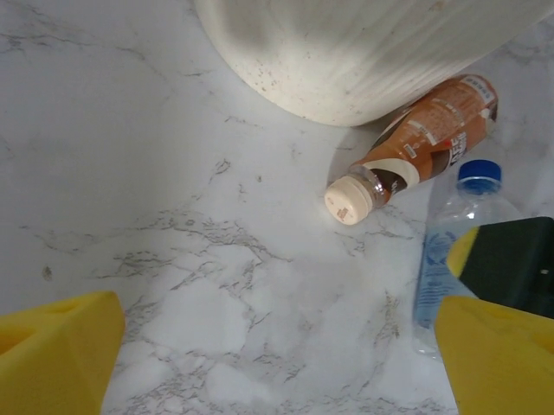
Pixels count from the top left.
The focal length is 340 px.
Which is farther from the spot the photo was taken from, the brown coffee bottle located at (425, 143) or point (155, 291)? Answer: It would be the brown coffee bottle located at (425, 143).
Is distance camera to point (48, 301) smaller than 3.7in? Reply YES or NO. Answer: NO
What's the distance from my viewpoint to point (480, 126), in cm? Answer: Depth: 25.7cm.
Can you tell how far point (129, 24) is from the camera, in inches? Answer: Depth: 9.0in.
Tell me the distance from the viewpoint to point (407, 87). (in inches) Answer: Roughly 8.9in.
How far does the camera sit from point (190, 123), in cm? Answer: Somewhere near 22.8cm.
